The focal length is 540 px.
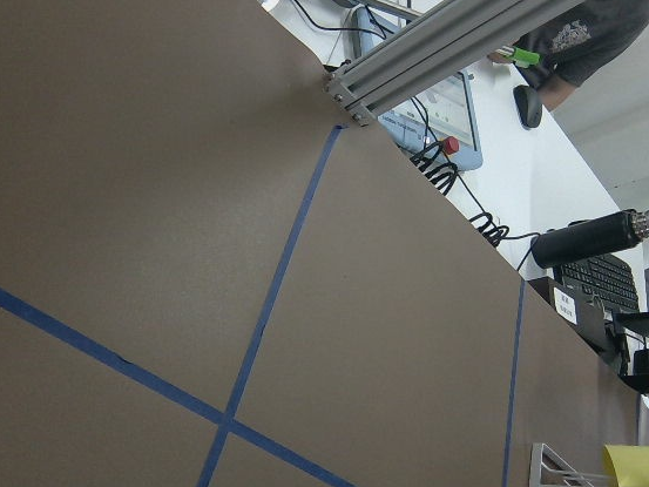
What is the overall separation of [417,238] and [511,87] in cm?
76.7

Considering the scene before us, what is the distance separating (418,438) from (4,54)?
505 millimetres

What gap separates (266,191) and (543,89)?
1336mm

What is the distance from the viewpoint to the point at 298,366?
485mm

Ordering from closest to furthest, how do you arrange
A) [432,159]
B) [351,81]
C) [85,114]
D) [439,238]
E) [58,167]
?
[58,167] → [85,114] → [351,81] → [439,238] → [432,159]

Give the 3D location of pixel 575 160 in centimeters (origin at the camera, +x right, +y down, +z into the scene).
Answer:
(65.5, -21.7, 143.6)

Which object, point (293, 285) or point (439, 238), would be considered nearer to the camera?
point (293, 285)

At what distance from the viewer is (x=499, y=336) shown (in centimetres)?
73.7

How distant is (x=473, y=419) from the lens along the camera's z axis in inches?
25.50

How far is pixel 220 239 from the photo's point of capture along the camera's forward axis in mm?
463

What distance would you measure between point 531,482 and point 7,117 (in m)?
0.694

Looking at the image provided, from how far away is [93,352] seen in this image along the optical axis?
1.203 feet

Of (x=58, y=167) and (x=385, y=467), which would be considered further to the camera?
(x=385, y=467)

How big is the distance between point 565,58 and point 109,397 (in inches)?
60.31

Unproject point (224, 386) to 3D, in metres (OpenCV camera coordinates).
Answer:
(-0.079, 0.113, 0.429)

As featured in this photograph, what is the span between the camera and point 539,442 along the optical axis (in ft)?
2.374

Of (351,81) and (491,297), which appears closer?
(351,81)

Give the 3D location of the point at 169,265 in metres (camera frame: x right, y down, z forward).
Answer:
(-0.121, 0.017, 0.423)

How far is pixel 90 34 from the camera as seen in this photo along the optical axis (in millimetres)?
430

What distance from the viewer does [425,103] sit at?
916 mm

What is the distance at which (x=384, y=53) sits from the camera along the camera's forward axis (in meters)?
0.559

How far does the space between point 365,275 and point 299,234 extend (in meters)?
0.095

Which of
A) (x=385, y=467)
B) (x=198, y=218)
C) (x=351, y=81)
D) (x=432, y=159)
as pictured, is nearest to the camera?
(x=198, y=218)
